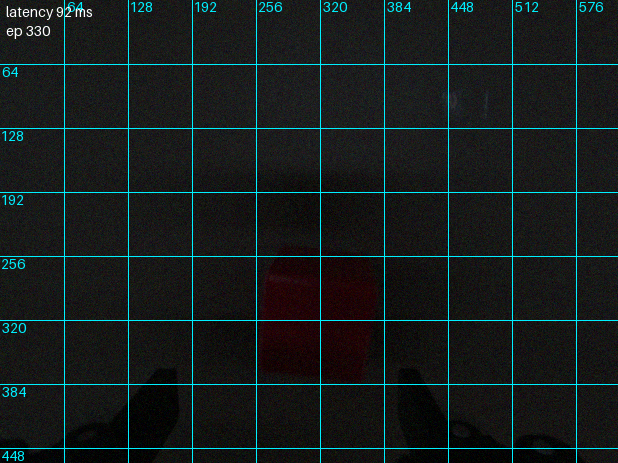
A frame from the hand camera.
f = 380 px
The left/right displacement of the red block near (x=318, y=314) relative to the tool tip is 1.3 cm to the right.
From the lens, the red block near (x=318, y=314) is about 16.3 cm away.
